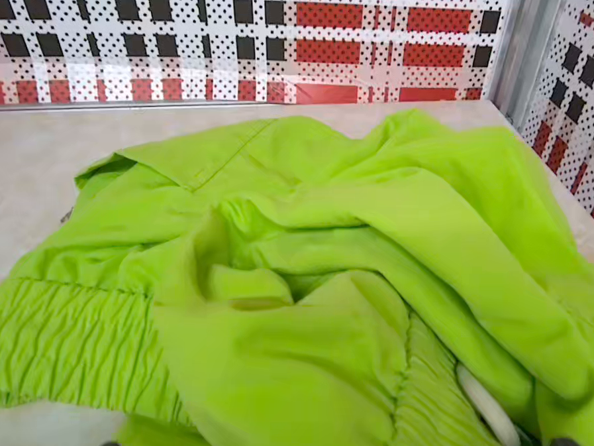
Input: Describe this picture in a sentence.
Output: A crumpled lime-green garment with gathered, elastic-looking sections lies on a pale surface in front of a red, black and white patterned panel.
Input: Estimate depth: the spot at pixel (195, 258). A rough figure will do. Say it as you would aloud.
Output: One hundred seventy-one millimetres
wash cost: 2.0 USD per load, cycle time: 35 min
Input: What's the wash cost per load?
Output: The wash cost is 2.0 USD per load.
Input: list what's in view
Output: A bright green garment, a white rounded strip or cord at the lower right, and patterned panels with a metallic-looking corner post.
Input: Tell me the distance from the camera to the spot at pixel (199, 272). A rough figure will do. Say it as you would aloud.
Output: One hundred sixty-nine millimetres
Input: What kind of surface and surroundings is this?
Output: A pale, beige-looking surface bordered by panels with a red, black and white checked and dotted pattern.
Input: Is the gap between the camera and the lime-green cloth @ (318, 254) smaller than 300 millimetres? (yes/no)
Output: Yes
